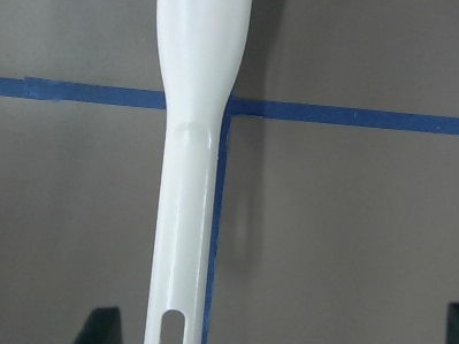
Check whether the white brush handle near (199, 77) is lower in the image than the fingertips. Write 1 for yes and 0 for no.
0
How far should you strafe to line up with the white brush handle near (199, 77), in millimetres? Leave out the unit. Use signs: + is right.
-30
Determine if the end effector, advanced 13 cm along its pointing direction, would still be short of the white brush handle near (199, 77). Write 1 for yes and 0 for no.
0
